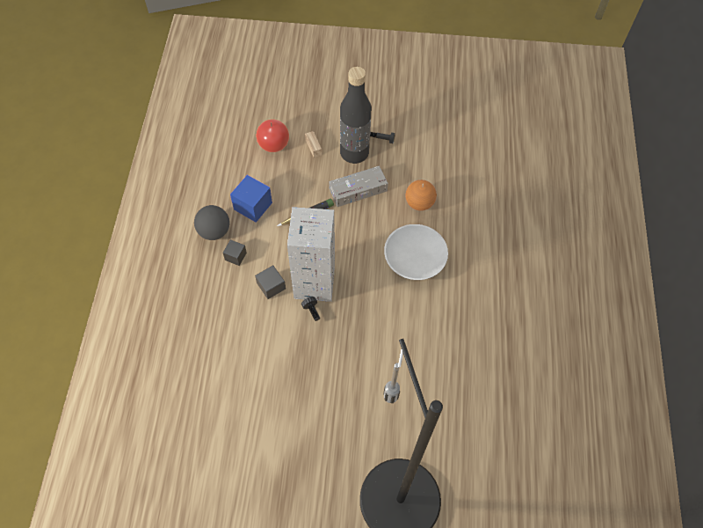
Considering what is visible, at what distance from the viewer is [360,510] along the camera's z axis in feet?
3.842

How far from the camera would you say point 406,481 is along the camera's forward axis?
1027mm

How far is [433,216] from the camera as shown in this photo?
56.57 inches

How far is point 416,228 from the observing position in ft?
4.590

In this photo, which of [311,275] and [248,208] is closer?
[311,275]

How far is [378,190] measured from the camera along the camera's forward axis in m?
1.447

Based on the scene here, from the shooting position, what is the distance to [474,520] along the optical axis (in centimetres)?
116.7

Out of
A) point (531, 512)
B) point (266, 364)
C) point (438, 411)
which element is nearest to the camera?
point (438, 411)

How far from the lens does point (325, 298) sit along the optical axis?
133.6 cm

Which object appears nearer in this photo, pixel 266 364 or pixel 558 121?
pixel 266 364

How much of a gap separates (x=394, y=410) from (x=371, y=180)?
1.500ft

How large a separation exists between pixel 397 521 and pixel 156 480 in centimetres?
39.5

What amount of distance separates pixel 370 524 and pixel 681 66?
970 mm

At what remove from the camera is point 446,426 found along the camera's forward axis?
4.063 ft

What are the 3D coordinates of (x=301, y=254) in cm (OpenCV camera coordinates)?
(-8.1, -1.5, 119.6)

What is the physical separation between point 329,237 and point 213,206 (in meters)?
0.300

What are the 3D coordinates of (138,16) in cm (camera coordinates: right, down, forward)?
(-80.4, -93.3, 275.4)

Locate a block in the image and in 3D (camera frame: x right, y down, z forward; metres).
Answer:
(251, 198), at (-0.189, -0.124, 1.386)
